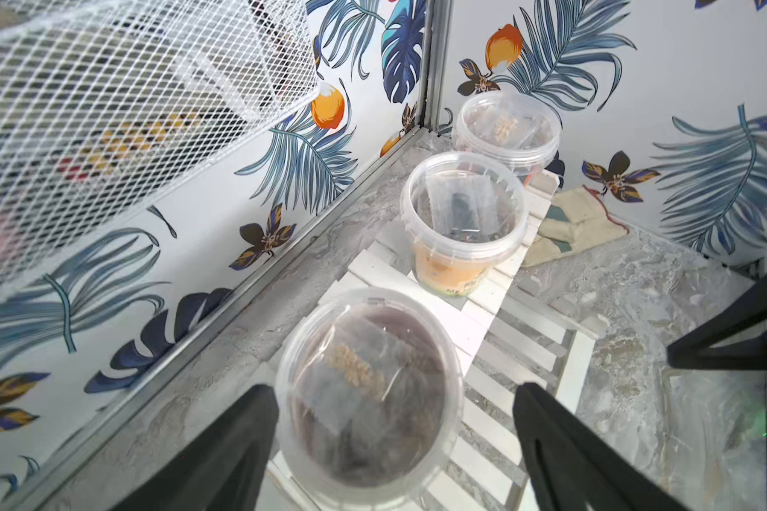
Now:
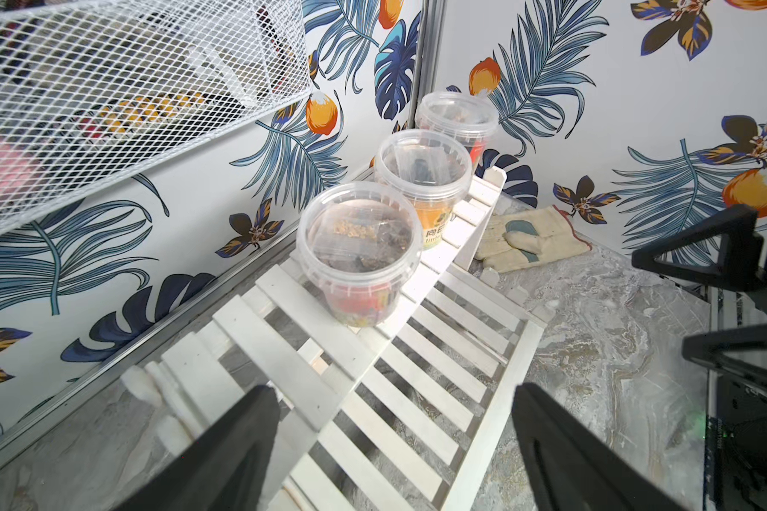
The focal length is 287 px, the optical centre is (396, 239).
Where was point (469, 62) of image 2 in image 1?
[486, 31]
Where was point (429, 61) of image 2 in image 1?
[439, 32]
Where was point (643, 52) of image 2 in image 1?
[698, 5]
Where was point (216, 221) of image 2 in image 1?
[226, 235]
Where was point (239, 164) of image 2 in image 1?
[244, 173]
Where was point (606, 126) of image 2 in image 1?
[647, 95]
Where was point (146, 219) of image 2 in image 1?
[153, 243]
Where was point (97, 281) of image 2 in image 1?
[110, 314]
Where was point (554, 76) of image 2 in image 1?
[586, 40]
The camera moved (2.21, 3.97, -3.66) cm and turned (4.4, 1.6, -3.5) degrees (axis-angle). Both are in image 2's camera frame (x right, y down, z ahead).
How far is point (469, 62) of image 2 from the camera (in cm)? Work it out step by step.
In image 1: (486, 31)
Lens distortion: small, but non-square pixels can throw off triangulation
Depth ≈ 65.8 cm
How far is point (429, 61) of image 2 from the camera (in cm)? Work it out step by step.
In image 1: (439, 32)
Lens distortion: small, but non-square pixels can throw off triangulation
Depth ≈ 69.7 cm
